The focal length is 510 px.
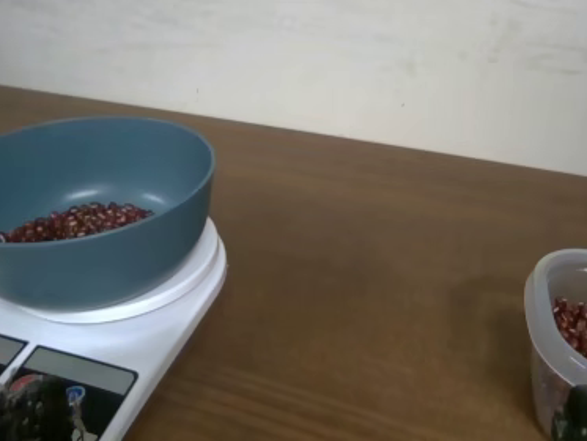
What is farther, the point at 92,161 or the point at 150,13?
the point at 150,13

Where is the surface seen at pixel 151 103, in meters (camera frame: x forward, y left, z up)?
(0.701, 0.191, 0.159)

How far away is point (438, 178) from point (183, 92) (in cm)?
35.0

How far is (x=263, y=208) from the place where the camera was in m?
0.486

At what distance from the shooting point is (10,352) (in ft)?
0.992

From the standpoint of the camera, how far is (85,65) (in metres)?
0.704

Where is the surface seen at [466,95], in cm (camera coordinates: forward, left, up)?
(56.7, -19.6, 14.1)

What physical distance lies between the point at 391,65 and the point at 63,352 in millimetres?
446

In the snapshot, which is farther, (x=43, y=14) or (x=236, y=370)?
(x=43, y=14)

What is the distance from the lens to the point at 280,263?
0.414 meters

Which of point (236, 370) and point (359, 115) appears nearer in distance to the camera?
point (236, 370)

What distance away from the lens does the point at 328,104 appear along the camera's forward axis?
2.048 ft

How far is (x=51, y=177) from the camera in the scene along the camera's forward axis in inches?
15.20

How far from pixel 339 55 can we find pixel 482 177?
214mm

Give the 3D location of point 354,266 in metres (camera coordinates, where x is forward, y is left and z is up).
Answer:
(0.414, -0.050, -0.038)

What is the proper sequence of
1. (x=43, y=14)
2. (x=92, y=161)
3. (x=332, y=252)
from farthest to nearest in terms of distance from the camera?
(x=43, y=14)
(x=332, y=252)
(x=92, y=161)

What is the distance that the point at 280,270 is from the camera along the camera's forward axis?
0.408m

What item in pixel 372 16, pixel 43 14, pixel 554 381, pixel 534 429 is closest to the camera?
pixel 554 381

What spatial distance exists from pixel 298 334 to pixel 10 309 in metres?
0.184

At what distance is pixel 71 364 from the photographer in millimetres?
295

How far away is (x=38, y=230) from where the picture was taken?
0.367m

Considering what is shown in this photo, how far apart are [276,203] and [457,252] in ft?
0.572

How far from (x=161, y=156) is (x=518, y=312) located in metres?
0.292
